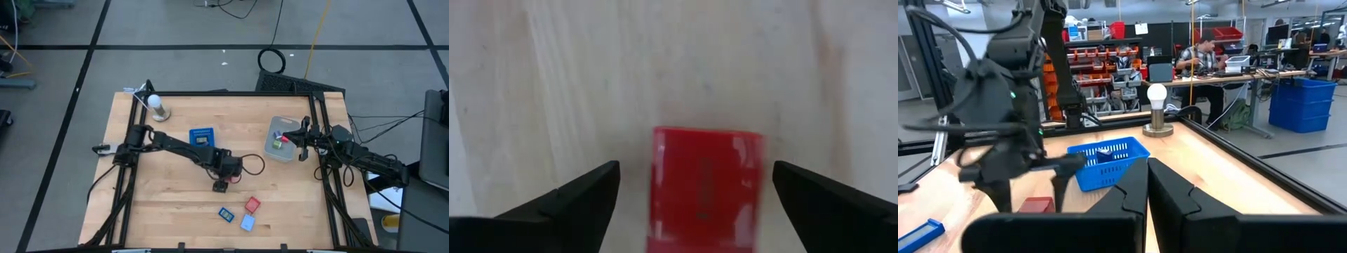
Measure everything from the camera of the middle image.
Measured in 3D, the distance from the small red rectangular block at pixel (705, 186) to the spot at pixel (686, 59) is 0.061 m.
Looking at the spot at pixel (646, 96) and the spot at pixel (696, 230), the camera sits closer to the spot at pixel (696, 230).
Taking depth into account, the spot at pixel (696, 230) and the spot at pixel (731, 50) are 0.084 m apart.
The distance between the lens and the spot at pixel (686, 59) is 0.112 m.
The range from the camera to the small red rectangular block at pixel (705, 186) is 0.089 m.
